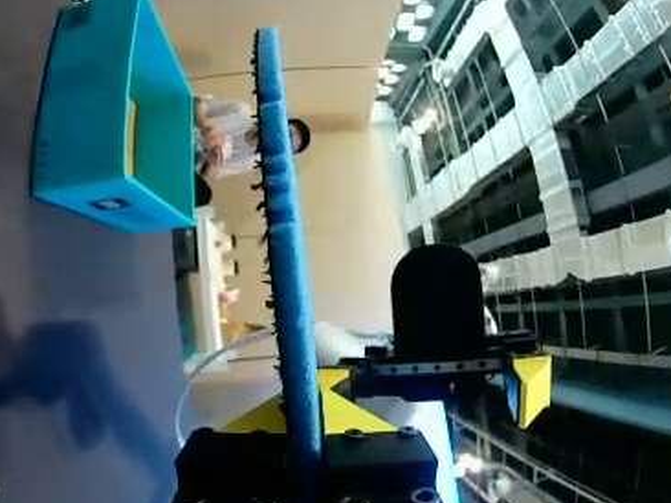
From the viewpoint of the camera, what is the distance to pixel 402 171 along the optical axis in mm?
7667

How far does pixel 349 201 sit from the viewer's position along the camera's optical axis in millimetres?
2690

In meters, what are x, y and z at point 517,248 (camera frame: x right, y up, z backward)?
(2.920, 0.031, -5.725)

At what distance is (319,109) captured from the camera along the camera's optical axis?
294.1 cm

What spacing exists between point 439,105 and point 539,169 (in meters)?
2.873

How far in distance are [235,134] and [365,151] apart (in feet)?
3.786

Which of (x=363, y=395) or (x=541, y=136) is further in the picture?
(x=541, y=136)

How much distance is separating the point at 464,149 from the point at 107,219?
666.0cm

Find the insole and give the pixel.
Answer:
[283, 270]

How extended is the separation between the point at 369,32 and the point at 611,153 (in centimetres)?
374.6

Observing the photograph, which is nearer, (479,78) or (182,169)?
(182,169)

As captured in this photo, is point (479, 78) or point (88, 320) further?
point (479, 78)

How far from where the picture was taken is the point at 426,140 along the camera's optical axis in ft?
24.389

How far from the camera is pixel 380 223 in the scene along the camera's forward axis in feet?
8.769

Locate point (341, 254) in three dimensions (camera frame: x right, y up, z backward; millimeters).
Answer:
(42, -18, -2545)

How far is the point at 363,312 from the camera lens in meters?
2.441

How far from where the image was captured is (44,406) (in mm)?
344

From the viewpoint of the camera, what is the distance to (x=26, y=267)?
35.3 centimetres
